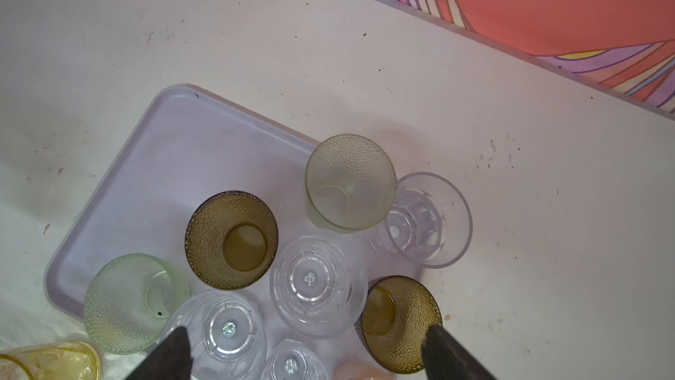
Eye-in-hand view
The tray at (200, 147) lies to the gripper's left.
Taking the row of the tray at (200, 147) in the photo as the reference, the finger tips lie below it.
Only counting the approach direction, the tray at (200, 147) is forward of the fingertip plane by 11 inches.
